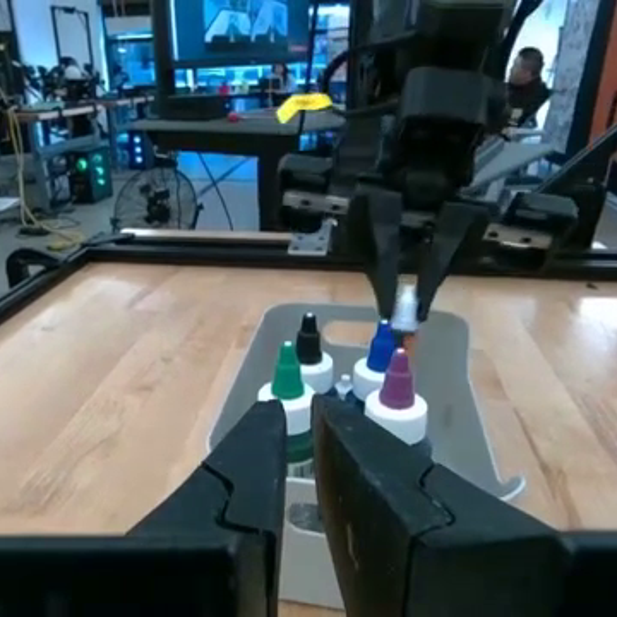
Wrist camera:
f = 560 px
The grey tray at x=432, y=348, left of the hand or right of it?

Right

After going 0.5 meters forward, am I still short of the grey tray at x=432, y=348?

No

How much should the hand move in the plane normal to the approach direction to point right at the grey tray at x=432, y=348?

0.120 meters to the right, 0.096 meters down

